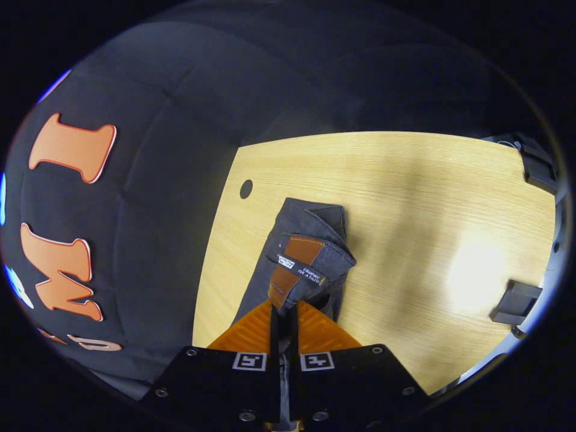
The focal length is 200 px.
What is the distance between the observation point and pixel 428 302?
16.5cm

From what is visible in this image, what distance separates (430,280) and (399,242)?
7.1 cm

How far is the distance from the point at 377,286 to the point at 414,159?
20.3 centimetres

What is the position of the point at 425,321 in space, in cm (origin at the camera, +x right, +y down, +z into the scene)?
(17.2, 14.5, 15.7)

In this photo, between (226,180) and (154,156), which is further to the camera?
(226,180)

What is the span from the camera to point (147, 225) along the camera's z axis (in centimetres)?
43.8

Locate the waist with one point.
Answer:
[308,252]

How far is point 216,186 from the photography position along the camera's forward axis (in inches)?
23.02

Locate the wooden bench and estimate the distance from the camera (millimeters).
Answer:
[405, 198], 220 millimeters

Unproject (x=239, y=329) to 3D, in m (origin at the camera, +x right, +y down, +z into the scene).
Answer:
(-0.027, 0.074, 0.091)

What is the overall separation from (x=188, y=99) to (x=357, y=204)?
548 millimetres

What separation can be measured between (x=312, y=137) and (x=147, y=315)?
836 mm

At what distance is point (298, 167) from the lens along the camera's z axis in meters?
0.392

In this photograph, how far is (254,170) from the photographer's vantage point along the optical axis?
501 mm

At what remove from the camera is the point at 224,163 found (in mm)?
582

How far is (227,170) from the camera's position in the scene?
597mm

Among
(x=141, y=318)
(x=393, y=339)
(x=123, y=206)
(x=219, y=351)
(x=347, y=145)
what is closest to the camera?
(x=219, y=351)

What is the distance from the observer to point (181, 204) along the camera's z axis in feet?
1.664

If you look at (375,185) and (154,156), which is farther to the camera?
(154,156)
